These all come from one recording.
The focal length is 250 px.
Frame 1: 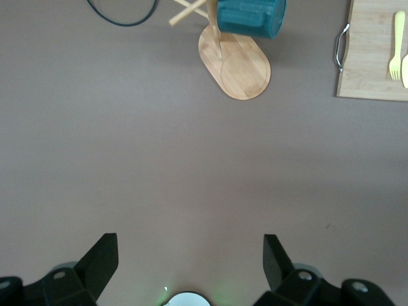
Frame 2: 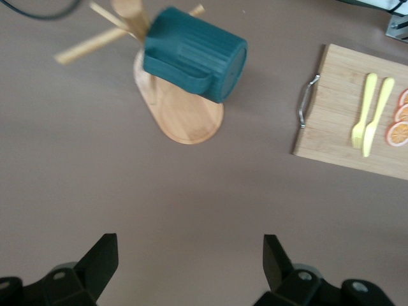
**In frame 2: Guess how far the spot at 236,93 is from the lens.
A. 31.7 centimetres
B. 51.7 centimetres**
B

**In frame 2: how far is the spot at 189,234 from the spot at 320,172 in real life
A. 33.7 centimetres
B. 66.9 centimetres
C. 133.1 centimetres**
A

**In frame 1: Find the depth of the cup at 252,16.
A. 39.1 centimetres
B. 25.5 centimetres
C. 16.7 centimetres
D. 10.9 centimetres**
A

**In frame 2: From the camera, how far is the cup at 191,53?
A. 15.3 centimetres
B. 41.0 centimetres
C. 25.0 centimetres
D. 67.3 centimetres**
C

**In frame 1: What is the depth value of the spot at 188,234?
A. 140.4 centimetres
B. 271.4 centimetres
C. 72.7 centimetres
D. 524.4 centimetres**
C

